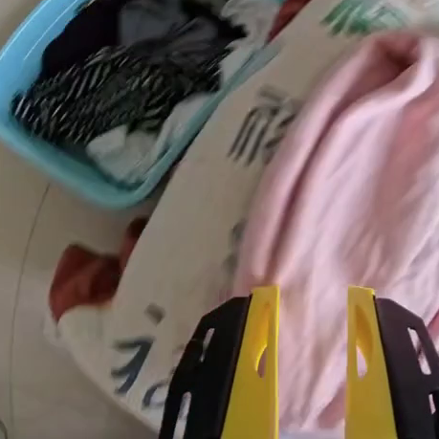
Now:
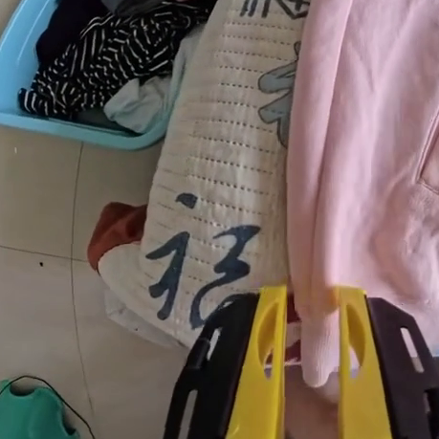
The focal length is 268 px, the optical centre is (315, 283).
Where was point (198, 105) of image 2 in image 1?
[175, 234]
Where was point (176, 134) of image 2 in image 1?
[153, 251]
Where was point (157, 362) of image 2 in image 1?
[82, 390]
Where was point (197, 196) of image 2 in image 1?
[163, 314]
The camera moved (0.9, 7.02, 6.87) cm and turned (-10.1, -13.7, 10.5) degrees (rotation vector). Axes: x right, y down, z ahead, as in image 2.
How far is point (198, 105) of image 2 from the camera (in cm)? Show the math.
In image 1: (175, 234)
Lens distortion: too large to triangulate
Depth by eye: about 16.8 cm
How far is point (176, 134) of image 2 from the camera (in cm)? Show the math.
In image 1: (153, 251)
Lens distortion: too large to triangulate
Depth by eye: about 17.8 cm
